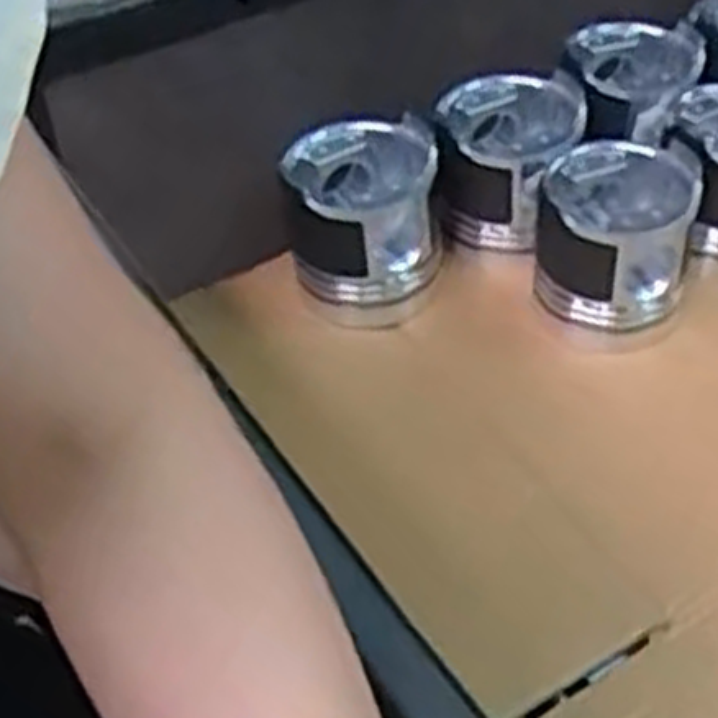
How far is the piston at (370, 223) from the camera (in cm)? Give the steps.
Edges: (360, 119), (360, 307)
True span ~ 12.4 cm
Span in pixels = 307 - 119 = 188 px
Focal length ~ 1260 px
Depth = focal length * true span / span in pixels = 1260 * 12.4 / 188 = 83.1 cm
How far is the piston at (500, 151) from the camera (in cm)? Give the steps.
Edges: (509, 74), (509, 252)
True span ~ 12.1 cm
Span in pixels = 252 - 74 = 178 px
Depth = focal length * true span / span in pixels = 1260 * 12.1 / 178 = 85.7 cm
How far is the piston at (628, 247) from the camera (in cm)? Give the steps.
Edges: (617, 140), (617, 331)
True span ~ 12.2 cm
Span in pixels = 331 - 140 = 191 px
Depth = focal length * true span / span in pixels = 1260 * 12.2 / 191 = 80.5 cm
